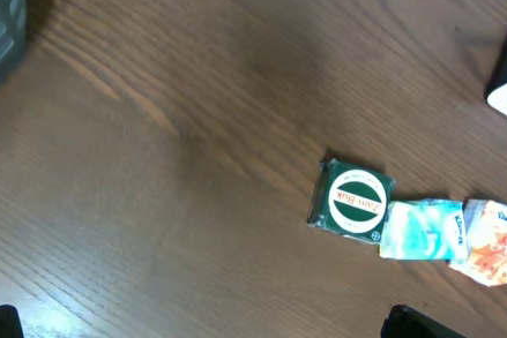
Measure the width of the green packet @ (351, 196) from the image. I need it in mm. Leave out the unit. 64
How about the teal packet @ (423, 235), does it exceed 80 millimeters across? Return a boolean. False
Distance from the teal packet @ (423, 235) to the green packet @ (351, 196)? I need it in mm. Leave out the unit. 74
